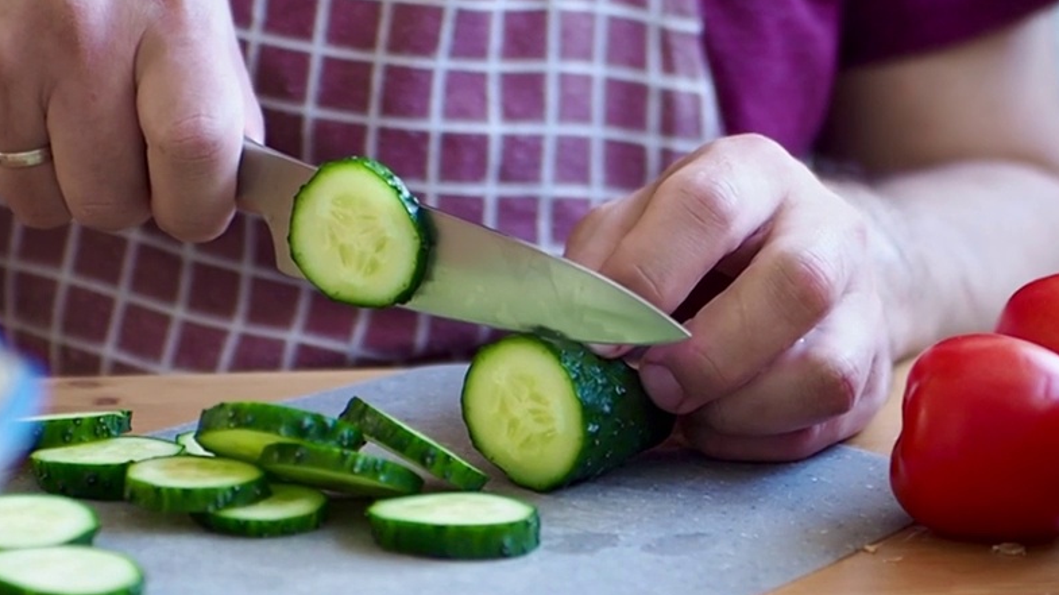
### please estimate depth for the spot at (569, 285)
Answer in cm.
about 83.2cm

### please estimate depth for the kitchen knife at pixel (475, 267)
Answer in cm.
about 84.6cm

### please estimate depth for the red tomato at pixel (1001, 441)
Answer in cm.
about 77.8cm

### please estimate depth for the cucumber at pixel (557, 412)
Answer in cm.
about 81.8cm

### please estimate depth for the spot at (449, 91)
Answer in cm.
about 107.6cm

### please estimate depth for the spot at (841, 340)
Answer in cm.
about 86.5cm

